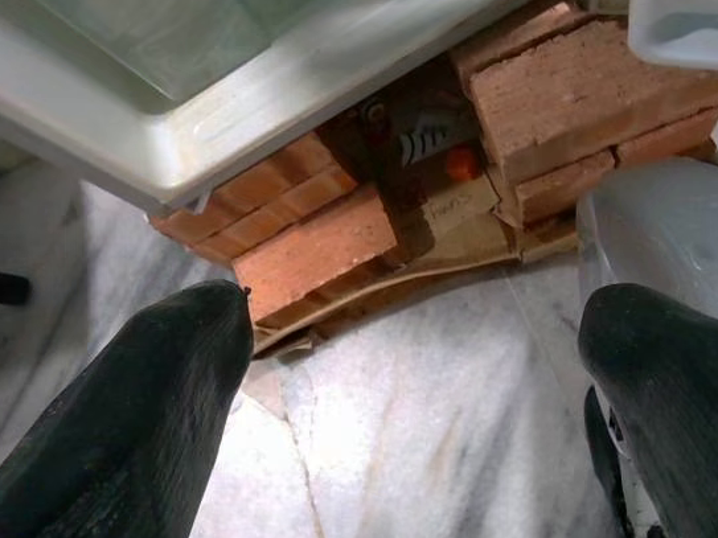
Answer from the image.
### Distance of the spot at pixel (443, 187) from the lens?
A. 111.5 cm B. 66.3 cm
B

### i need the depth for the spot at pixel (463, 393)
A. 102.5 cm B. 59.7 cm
B

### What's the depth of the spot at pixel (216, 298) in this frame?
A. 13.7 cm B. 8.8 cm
B

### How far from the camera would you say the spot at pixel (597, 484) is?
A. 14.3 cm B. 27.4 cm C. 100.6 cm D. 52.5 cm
D

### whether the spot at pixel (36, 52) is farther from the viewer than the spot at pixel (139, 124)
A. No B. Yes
A

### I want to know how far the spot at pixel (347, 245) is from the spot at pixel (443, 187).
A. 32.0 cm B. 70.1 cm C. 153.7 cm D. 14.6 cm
D

